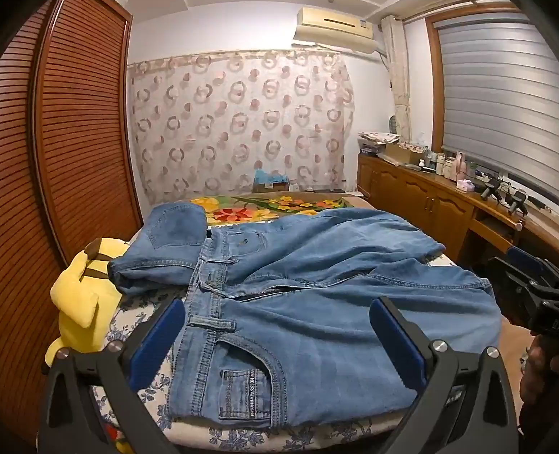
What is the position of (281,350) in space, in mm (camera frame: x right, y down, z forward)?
(2, 137, 220)

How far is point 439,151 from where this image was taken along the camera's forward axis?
1.592 m

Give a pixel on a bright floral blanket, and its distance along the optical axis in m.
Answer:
[265, 207], 1.394 m

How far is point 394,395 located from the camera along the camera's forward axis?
0.164m

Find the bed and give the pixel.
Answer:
(265, 435)

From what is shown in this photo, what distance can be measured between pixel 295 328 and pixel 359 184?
2422 millimetres

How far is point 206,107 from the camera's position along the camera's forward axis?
5.954 feet

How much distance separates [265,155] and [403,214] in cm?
141.1

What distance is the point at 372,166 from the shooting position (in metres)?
2.076

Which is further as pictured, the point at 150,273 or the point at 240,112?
the point at 240,112

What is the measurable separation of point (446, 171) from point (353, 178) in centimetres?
112.4

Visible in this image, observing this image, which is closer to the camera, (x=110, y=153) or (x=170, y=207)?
(x=170, y=207)

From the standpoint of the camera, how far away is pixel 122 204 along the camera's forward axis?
39.98 inches

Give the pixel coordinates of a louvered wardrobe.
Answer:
(63, 139)

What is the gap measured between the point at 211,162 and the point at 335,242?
1.918 meters

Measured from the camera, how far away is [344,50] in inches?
68.09

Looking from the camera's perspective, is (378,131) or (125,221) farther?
(378,131)

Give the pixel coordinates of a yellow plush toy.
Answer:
[81,295]

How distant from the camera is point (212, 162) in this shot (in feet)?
6.739

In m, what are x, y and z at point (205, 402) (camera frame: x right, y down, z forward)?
(-0.076, 0.178, 0.164)

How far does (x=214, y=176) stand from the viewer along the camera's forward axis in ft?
6.962
